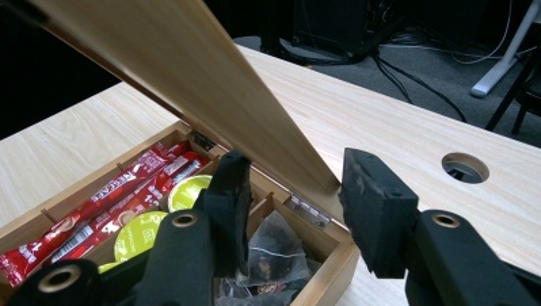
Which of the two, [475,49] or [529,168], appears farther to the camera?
[475,49]

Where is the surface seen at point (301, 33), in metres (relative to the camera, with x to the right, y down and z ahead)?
(0.186, -0.716, 1.751)

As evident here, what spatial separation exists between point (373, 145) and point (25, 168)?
0.473 metres

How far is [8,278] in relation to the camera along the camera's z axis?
0.696 feet

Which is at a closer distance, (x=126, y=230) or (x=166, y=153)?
(x=126, y=230)

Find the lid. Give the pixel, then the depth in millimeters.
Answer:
[187, 64], 48 millimeters

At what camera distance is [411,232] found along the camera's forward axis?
0.234 feet

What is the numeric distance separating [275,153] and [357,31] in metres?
1.733

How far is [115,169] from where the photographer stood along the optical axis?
28.4 centimetres

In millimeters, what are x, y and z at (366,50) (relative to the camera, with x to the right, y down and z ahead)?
(570, -607, 1738)

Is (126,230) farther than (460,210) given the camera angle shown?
No

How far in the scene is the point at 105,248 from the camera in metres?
0.229

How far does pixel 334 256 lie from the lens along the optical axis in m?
0.204

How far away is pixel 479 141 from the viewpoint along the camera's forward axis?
14.93 inches

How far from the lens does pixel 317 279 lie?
7.63 inches

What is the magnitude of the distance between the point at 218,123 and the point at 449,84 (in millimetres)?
1845

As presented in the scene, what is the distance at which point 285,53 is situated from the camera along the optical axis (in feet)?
6.007

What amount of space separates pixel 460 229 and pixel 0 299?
341mm
